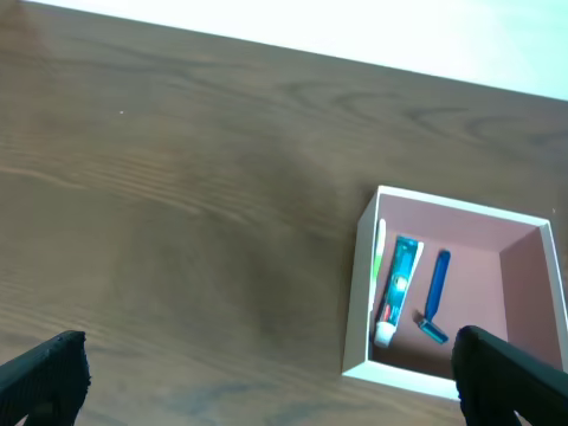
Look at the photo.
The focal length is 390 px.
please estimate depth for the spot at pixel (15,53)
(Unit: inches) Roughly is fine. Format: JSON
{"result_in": 24}
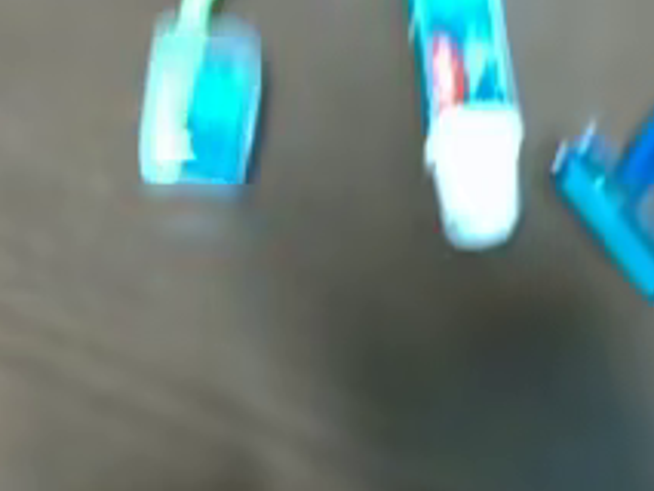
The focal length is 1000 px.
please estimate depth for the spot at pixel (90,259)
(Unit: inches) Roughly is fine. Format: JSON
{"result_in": 9}
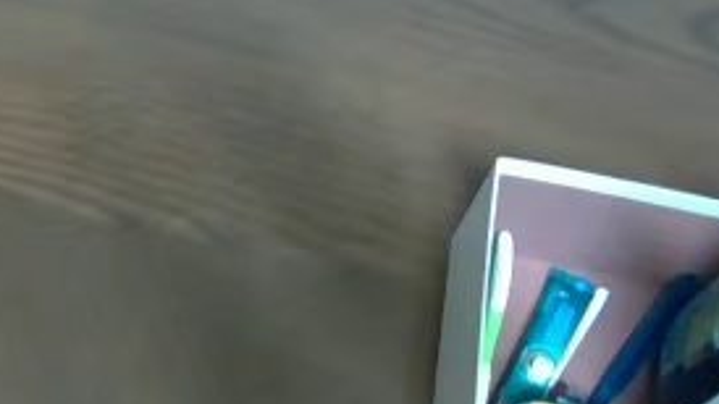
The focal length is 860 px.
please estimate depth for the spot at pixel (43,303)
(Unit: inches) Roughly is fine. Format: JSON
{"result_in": 18}
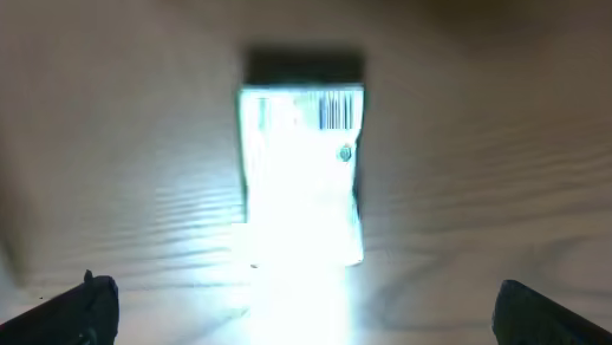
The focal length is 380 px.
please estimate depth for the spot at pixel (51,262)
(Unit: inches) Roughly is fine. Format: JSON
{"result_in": 8}
